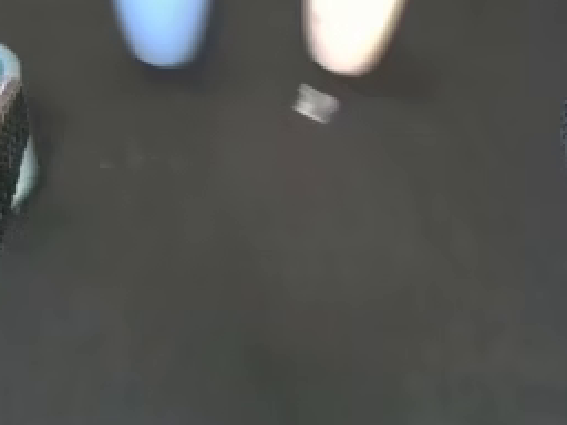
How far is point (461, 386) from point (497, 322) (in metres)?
0.051

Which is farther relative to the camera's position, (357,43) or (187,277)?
(357,43)

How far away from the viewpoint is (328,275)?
0.458 meters

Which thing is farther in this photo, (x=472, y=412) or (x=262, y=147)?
(x=262, y=147)

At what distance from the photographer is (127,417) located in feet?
1.274

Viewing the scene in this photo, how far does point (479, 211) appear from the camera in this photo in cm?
50.1

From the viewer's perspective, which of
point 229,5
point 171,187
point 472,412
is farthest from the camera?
point 229,5

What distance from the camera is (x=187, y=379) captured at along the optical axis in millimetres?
405

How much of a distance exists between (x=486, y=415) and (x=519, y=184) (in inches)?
6.98

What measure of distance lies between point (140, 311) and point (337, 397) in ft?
0.405

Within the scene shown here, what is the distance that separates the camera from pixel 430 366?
1.399ft

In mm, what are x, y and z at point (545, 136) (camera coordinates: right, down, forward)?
(197, -59, 553)

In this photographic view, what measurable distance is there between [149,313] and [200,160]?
0.126 meters

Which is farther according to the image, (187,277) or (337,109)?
(337,109)

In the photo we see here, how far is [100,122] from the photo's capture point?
0.522 meters

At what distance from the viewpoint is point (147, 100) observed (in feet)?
1.771

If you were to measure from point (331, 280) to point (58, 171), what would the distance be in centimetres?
20.1

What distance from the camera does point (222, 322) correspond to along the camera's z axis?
0.430m

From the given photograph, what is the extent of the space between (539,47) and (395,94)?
0.150 metres

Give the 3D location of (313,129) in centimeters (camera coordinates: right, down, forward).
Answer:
(2.1, -6.3, 53.5)

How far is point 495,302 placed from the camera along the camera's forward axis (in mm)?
457

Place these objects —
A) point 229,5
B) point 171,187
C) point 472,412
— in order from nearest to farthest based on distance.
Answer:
point 472,412 < point 171,187 < point 229,5

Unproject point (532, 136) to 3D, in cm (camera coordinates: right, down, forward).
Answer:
(18.7, -5.9, 55.2)
